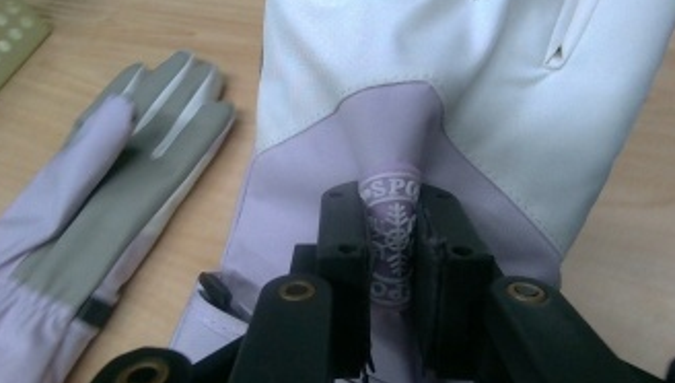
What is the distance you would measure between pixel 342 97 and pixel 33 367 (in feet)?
0.721

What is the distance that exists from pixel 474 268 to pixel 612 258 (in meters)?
0.180

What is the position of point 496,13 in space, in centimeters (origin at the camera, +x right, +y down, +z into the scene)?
(4.0, -4.4, 11.1)

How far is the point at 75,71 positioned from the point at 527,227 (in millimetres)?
401

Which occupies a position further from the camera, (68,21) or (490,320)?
(68,21)

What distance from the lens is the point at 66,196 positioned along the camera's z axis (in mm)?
258

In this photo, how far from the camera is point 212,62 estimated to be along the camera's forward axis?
352 mm

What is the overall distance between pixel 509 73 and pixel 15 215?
29.3 cm

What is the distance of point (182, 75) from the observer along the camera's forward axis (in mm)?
323

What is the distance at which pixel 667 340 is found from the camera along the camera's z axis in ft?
0.629

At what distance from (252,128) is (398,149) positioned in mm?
218

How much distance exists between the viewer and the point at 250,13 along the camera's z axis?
37.3 cm

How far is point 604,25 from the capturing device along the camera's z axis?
0.382ft

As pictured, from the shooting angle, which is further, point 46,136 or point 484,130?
point 46,136

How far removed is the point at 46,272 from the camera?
247mm

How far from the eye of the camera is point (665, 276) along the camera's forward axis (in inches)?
8.05

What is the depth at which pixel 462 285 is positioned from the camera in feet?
0.243

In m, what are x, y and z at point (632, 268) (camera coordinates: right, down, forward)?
(0.140, 0.037, 0.209)

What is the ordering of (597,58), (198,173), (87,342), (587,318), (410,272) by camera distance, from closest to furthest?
(410,272) < (597,58) < (587,318) < (87,342) < (198,173)

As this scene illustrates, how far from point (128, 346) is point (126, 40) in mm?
271

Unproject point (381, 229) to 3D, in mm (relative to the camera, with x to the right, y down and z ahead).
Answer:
(9, 8, 96)

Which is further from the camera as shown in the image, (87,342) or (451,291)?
(87,342)

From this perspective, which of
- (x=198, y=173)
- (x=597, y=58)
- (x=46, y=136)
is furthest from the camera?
(x=46, y=136)
